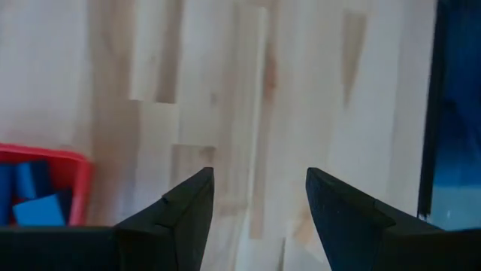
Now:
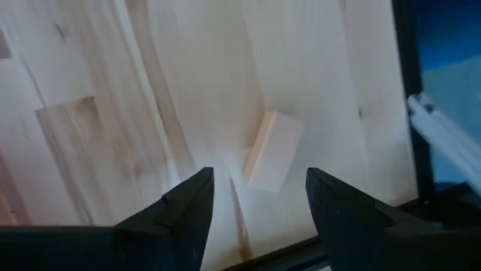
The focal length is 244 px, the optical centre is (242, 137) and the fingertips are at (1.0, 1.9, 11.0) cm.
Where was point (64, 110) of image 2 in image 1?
[191, 150]
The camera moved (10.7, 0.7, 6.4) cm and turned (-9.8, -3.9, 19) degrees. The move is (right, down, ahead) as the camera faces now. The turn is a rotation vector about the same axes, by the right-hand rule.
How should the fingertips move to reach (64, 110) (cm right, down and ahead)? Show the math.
Match in image 1: (191, 150)
Lens distortion: small
Without the rotation = (191, 150) rotated by (9.8, 3.9, -19) degrees = (208, 122)
Parallax in x = 208 - 64 = 144 px
Pixels from centre = 208 - 242 = -34 px
Depth = (focal length * move right - pixels from centre * move ahead) / parallax = (244 * 10.7 - (-34) * 6.4) / 144 = (2610.8 - (-217.6)) / 144 = 2828.4 / 144 = 19.6 cm
Right of the camera ≈ -14.5 cm
Down from the camera ≈ -2.3 cm
Offset = (right, down, depth) - fingertips = (-14.5, -2.3, 19.6) - (1.0, 1.9, 11.0) = (-15.5, -4.2, 8.6) cm
Between the fingers? no
